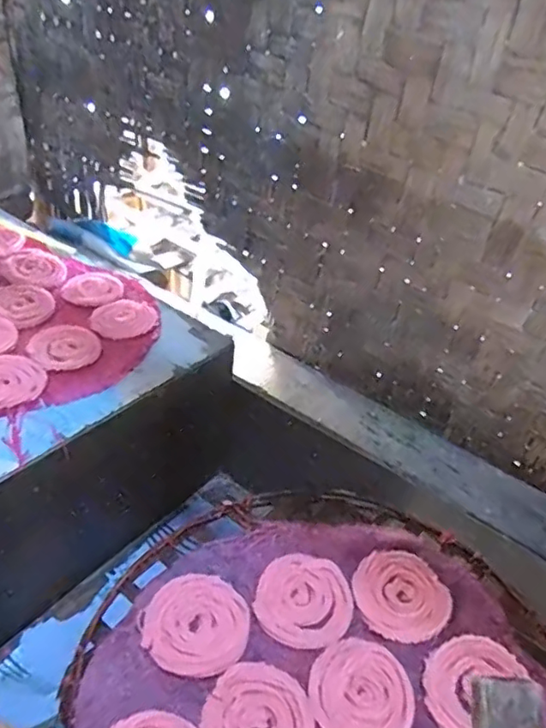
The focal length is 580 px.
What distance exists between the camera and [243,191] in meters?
0.91

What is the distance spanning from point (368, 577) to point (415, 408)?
40.5 cm

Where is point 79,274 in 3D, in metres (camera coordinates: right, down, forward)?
(-0.270, -0.124, 0.801)

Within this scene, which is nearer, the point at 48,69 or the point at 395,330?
the point at 395,330

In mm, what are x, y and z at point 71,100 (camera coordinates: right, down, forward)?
(-377, -492, 1072)

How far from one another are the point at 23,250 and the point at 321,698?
0.69 meters

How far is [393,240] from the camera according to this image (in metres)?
0.76

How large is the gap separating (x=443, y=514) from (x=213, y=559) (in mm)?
362

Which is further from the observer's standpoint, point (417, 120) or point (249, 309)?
point (249, 309)

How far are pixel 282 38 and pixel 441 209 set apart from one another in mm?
297

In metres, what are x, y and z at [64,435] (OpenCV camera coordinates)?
(-0.205, 0.070, 0.567)

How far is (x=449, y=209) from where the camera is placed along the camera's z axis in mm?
685

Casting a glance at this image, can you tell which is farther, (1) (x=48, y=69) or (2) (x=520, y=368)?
(1) (x=48, y=69)

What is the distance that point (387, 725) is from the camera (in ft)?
1.36

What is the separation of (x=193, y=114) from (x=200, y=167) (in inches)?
3.23

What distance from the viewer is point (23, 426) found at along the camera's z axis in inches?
22.15

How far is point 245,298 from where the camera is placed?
3.595ft

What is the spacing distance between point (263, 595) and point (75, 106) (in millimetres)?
967

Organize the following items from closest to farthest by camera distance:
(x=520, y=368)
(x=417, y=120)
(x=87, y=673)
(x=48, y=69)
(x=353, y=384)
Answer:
(x=87, y=673), (x=417, y=120), (x=520, y=368), (x=353, y=384), (x=48, y=69)

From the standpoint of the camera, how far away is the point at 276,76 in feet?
2.49

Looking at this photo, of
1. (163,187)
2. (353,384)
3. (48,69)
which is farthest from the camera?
(163,187)

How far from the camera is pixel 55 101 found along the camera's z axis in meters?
1.09

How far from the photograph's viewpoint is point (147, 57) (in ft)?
2.97
